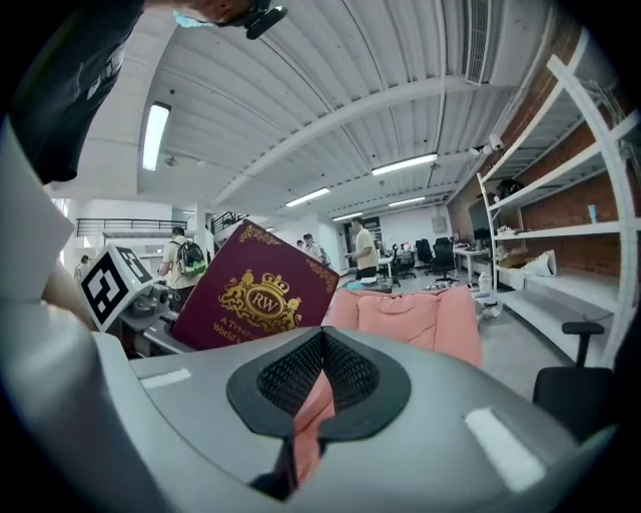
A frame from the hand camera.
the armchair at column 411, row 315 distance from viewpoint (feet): 1.8
